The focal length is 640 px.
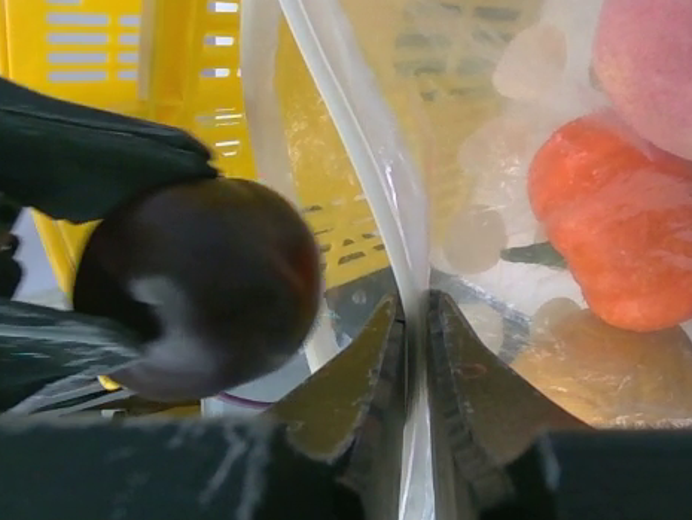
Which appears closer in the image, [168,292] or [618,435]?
[618,435]

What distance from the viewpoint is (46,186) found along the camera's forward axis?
0.196 m

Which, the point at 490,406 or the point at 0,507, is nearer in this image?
the point at 0,507

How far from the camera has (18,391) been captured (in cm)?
17.9

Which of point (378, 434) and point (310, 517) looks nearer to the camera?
point (310, 517)

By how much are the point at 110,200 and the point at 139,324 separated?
5.3cm

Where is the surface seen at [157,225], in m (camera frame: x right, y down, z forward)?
(-0.046, -0.009, 0.160)

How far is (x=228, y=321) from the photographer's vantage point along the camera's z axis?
0.529 feet

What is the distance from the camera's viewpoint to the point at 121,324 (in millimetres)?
159

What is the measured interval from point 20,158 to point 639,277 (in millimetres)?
188

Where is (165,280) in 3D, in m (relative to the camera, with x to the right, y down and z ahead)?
(-0.043, 0.005, 0.158)

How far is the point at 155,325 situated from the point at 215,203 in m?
0.033

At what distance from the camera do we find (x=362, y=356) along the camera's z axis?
0.103 meters

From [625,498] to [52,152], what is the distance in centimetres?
18.1

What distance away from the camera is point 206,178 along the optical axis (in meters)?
0.176

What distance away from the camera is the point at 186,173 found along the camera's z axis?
176 mm

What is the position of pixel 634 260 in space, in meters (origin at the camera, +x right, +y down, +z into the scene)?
(0.093, 0.000, 0.198)

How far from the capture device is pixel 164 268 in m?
0.158

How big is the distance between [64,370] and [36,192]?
0.062m

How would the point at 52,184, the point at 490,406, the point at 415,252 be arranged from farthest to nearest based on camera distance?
1. the point at 52,184
2. the point at 415,252
3. the point at 490,406

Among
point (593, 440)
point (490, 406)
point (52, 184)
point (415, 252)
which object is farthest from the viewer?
point (52, 184)

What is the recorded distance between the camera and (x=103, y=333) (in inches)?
5.99
